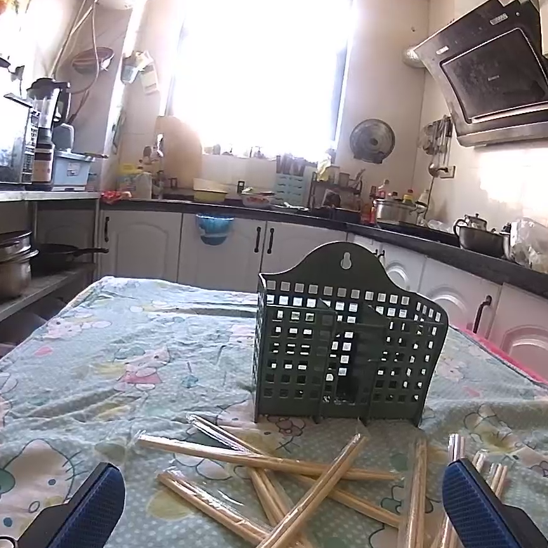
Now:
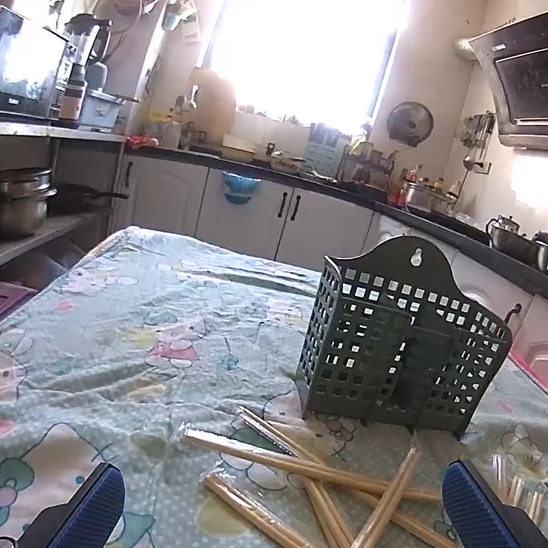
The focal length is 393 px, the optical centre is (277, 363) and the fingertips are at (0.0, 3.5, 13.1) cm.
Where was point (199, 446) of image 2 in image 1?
[154, 449]
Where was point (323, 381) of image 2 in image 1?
[268, 385]
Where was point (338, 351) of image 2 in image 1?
[276, 356]
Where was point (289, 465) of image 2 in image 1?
[232, 457]
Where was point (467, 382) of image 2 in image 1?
[412, 368]
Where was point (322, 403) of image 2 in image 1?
[272, 406]
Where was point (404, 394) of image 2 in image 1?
[352, 389]
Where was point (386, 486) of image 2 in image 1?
[326, 468]
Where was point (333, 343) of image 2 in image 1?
[270, 349]
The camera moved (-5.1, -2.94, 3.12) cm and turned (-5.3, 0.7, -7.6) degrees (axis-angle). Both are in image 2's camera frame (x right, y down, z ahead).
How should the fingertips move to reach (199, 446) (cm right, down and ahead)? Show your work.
Same point in image 1: (154, 449)
Lens distortion: too large to triangulate
Estimated depth ≈ 25.9 cm
Right of the camera ≈ -5.3 cm
Down from the camera ≈ 5.6 cm
From the fingertips = (right, down, depth) − fingertips = (-5.3, 5.6, 25.9) − (0.0, 3.5, 13.1) = (-5.3, 2.1, 12.8) cm
Is that point where the fingertips would close? no
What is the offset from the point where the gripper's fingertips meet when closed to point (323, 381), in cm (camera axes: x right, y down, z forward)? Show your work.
Same point in image 1: (268, 385)
Lens distortion: small
With the camera's turn undone = (268, 385) rotated by (5.3, -0.7, 7.6) degrees = (263, 347)
Parallax in x = 263 − 323 = -60 px
Pixels from centre = 263 − 277 = -14 px
Depth = (focal length × move right − pixels from centre × move ahead) / parallax = (393 × (-5.1) − (-14) × 3.12) / (-60) = (-2004.3 − (-43.68)) / (-60) = -1960.62 / (-60) = 32.7 cm
Right of the camera = (x − centre x) × depth / focal length = (323 − 277) × 32.7 / 393 = 3.8 cm
Down from the camera = (y − centre y) × depth / focal length = (381 − 363) × 32.7 / 393 = 1.5 cm
From the fingertips = (right, down, depth) − fingertips = (3.8, 1.5, 32.7) − (0.0, 3.5, 13.1) = (3.8, -2.0, 19.6) cm
Is that point where the fingertips would close? no
